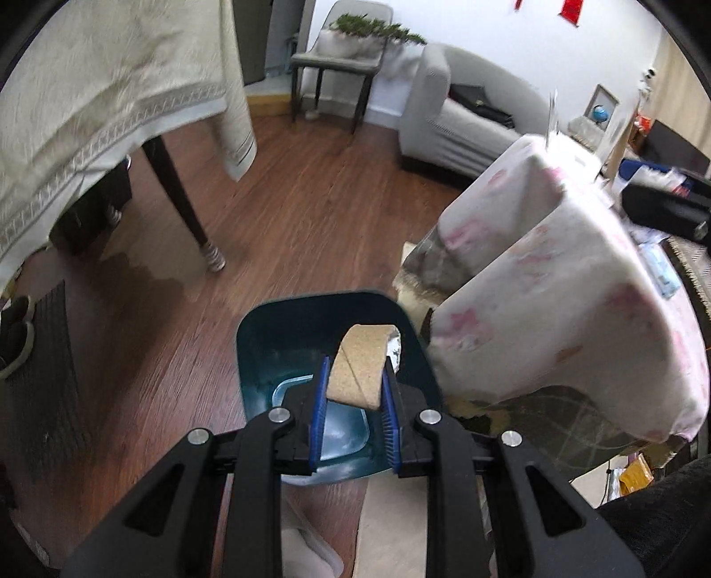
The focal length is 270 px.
**At which pixel can you see a dark teal bin, and how far away, in mm? Answer in JSON.**
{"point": [285, 329], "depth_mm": 385}

**Distance from camera to the point at (216, 413): does it exceed 660 mm? Answer in JSON.**
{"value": false}

**Point to the flattened cardboard tube. Answer in JSON.**
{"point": [360, 363]}

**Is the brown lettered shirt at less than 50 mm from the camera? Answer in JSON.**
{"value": null}

